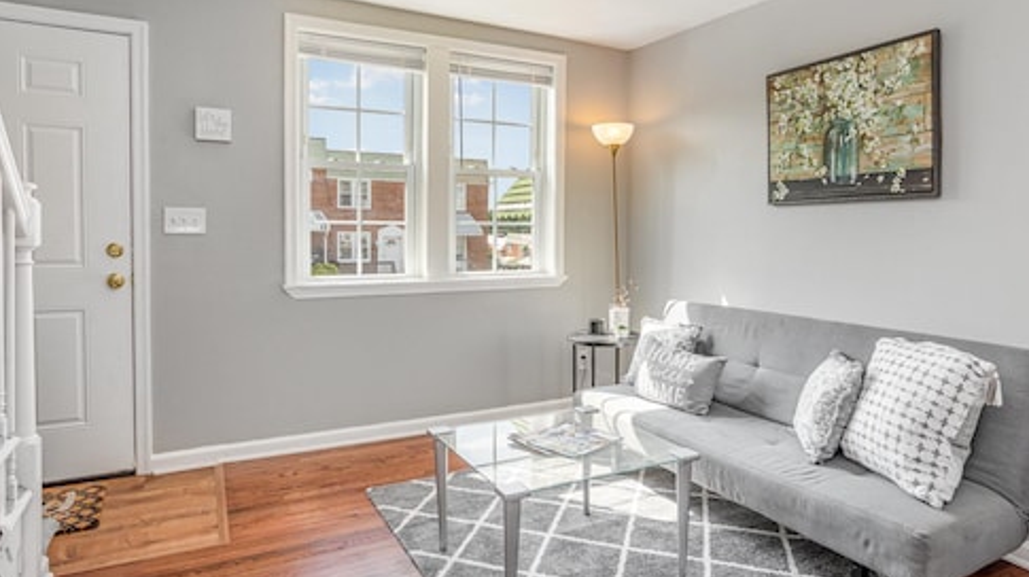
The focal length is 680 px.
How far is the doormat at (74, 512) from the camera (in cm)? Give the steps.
Opposite edges: (43, 508), (102, 508)
Actual size ≈ 24.0 cm
Size in the image = 102 - 43 = 59 px
Depth = focal length × actual size / size in the image = 680 × 24.0 / 59 = 276.6 cm
